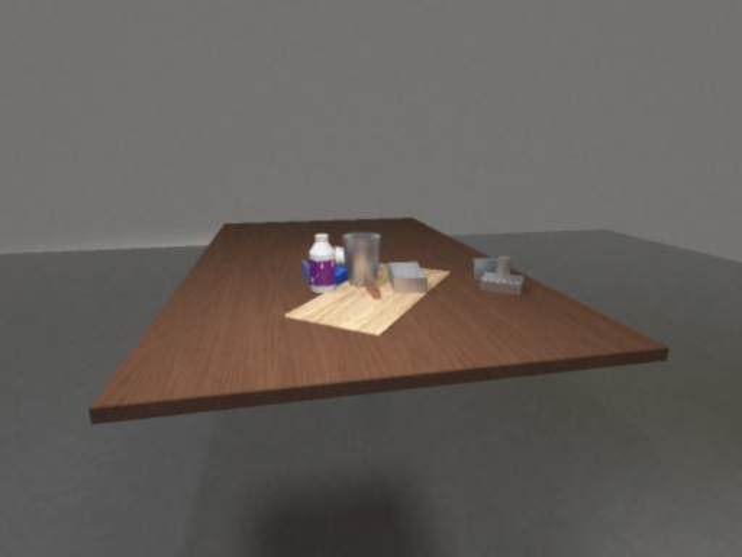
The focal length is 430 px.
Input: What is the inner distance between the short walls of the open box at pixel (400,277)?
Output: 14 cm
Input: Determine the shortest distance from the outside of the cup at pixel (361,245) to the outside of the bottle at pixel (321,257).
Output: 3 cm
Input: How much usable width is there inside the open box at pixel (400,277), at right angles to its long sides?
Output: 7 cm
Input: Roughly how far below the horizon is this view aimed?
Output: 17°
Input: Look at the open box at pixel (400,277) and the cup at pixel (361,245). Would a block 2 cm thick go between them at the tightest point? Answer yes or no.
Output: yes
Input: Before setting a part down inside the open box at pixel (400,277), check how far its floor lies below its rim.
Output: 3 cm
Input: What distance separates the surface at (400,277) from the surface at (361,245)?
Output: 17 cm
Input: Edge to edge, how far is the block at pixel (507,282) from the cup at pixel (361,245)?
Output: 25 cm
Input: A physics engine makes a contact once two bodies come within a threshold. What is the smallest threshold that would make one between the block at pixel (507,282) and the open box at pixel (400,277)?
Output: 13 cm
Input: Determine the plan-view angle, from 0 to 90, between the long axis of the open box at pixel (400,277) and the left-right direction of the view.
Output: 86°
